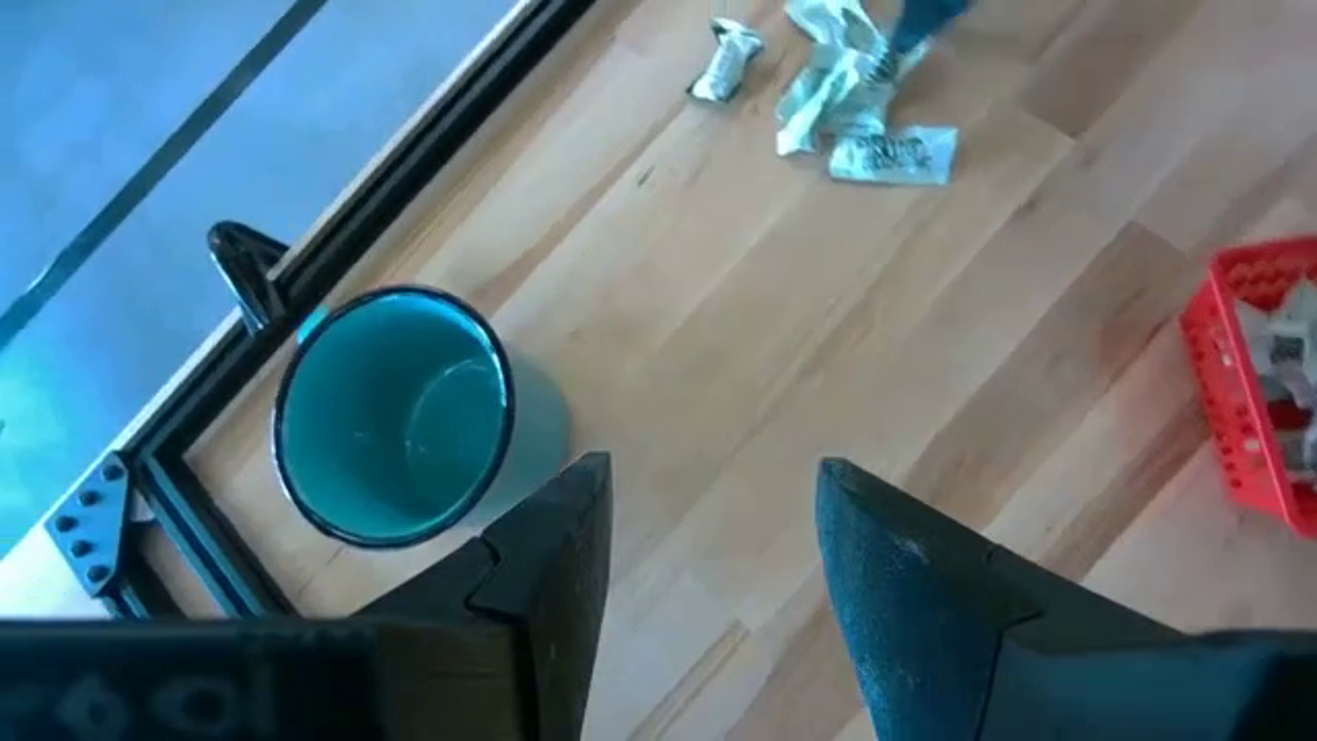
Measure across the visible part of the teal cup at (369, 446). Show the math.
Physical size ≈ 11.0 cm
Opposite edges: (294, 503), (503, 346)
Apparent size = sqrt((503 - 294)^2 + (503 - 346)^2) = 261 px
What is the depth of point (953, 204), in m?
0.347
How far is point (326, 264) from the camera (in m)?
0.399
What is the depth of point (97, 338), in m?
1.552
